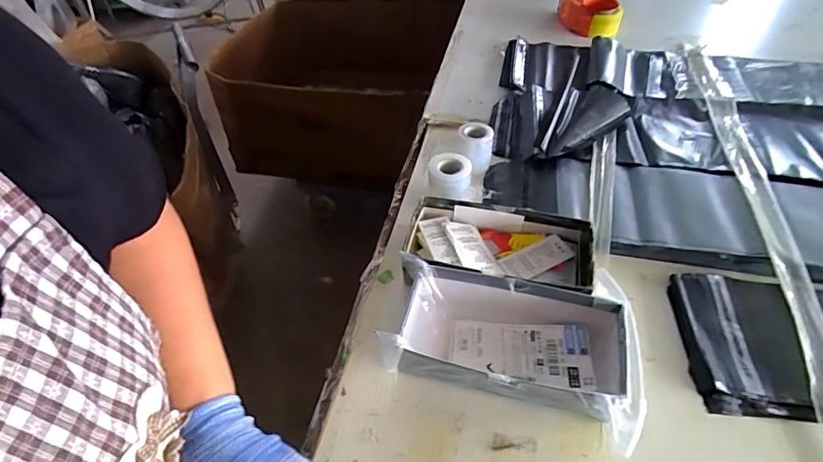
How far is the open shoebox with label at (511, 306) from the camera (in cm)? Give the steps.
Endpoints: (406, 312), (626, 364)
Real size ≈ 24.1 cm
Size in the image = √((626 - 406)² + (364 - 312)²) = 226 px
Focal length ≈ 450 px
Distance = focal length × real size / size in the image = 450 × 24.1 / 226 = 48.0 cm
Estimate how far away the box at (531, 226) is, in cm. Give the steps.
Endpoints: (413, 223), (592, 258)
Real size ≈ 22.5 cm
Size in the image = √((592 - 413)² + (258 - 223)²) = 182 px
Distance = focal length × real size / size in the image = 450 × 22.5 / 182 = 55.6 cm
